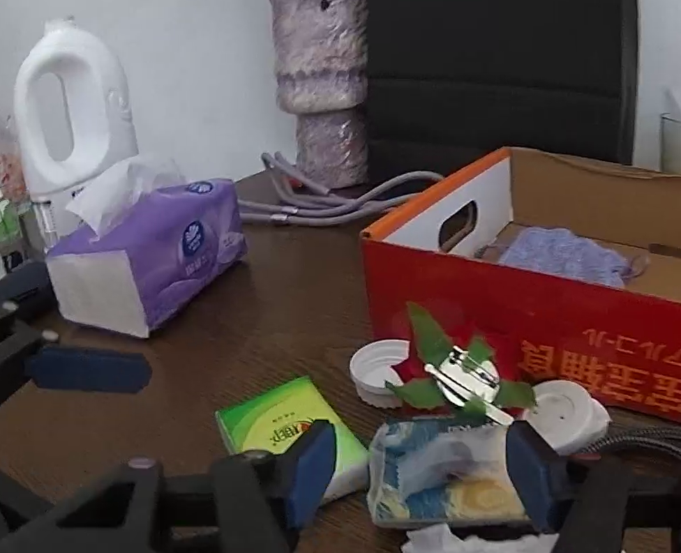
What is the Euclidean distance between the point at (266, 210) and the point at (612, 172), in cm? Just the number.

34.0

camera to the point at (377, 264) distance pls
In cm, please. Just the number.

26.8

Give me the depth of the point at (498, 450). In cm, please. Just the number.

18.9

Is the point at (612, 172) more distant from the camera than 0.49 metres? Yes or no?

no

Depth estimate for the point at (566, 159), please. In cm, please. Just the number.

39.5

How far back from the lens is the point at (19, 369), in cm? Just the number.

15.8

